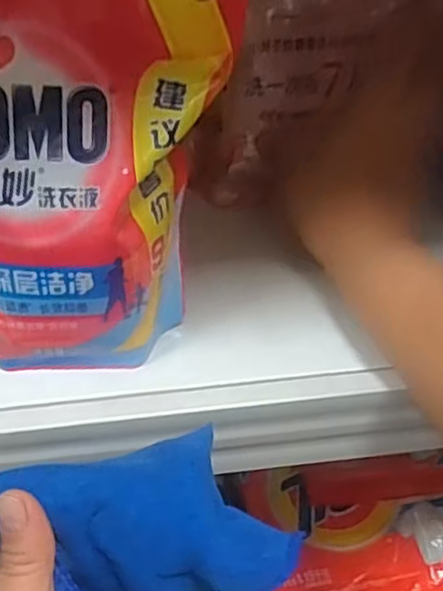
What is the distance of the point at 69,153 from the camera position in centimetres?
32.6

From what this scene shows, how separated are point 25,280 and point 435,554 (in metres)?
0.54

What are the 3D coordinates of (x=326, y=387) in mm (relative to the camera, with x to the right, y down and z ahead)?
(59, 54, 390)

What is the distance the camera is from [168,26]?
0.31 metres

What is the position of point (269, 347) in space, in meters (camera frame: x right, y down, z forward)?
(0.027, 0.033, 0.403)

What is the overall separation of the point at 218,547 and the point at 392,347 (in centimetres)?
15.4

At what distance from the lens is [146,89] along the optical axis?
1.077 ft

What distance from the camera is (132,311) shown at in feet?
1.20

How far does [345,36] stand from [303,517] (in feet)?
1.44

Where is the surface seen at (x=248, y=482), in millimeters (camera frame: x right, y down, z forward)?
(30, 206, 718)

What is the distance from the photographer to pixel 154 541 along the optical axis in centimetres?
26.8

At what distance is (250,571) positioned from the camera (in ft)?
0.90

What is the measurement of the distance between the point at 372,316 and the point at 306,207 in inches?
3.61

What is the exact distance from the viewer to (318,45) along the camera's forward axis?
0.48m

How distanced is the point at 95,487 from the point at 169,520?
3.4cm

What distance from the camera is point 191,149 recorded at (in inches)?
20.36

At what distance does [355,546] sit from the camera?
664mm

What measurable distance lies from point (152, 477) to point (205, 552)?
3.9 centimetres
